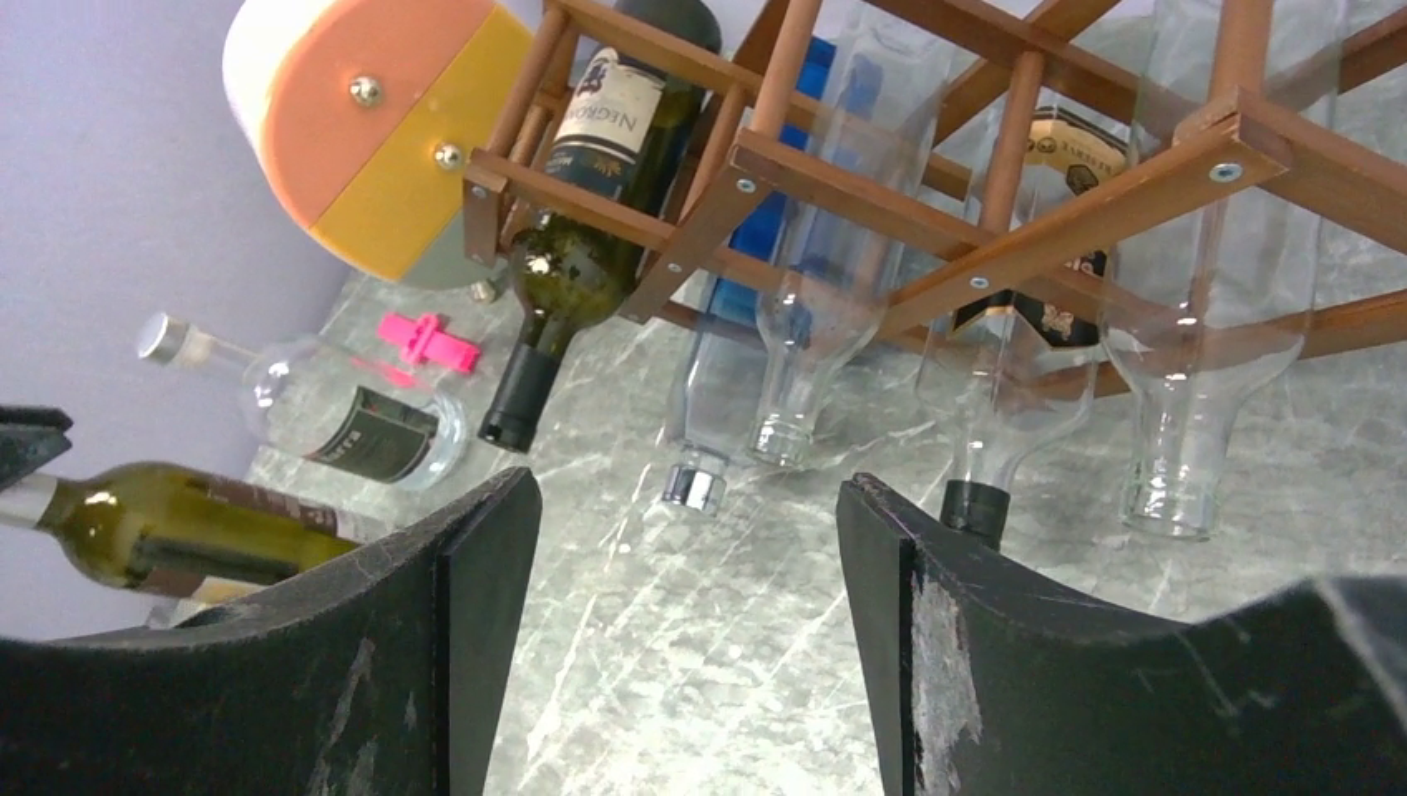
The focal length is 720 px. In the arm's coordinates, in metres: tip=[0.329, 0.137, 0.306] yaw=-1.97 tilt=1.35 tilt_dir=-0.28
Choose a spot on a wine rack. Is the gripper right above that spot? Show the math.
Wine rack: pixel (1243, 148)
Going straight down, the gripper lands at: (954, 644)
Offset right in the picture ~ 0.128 m
Offset up in the picture ~ 0.090 m
Picture right, in the arm's axes = (cos(yaw), sin(yaw)) = (cos(-1.97), sin(-1.97)) = (-0.389, -0.921)
Picture up, in the arm's axes = (-sin(yaw), cos(yaw)) = (0.921, -0.389)
Move = offset right * picture right + offset up * picture up = 0.128 * (-0.389, -0.921) + 0.090 * (0.921, -0.389) = (0.033, -0.153) m
Target = tip + move = (0.329, 0.137) + (0.033, -0.153) = (0.362, -0.016) m
Length of the move = sqrt(0.033**2 + (-0.153)**2) = 0.157 m
Lined up (within 0.02 m)? 0.157 >= 0.02, so no
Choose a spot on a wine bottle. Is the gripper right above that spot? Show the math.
Wine bottle: pixel (158, 526)
Going straight down, the gripper lands at: (954, 644)
Offset right in the picture ~ -0.390 m
Offset up in the picture ~ 0.058 m
Picture right, in the arm's axes = (cos(yaw), sin(yaw)) = (cos(-1.97), sin(-1.97)) = (-0.389, -0.921)
Picture up, in the arm's axes = (-sin(yaw), cos(yaw)) = (0.921, -0.389)
Move = offset right * picture right + offset up * picture up = -0.390 * (-0.389, -0.921) + 0.058 * (0.921, -0.389) = (0.205, 0.337) m
Target = tip + move = (0.329, 0.137) + (0.205, 0.337) = (0.534, 0.474) m
Length of the move = sqrt(0.205**2 + 0.337**2) = 0.394 m
Lined up (within 0.02 m)? 0.394 >= 0.02, so no
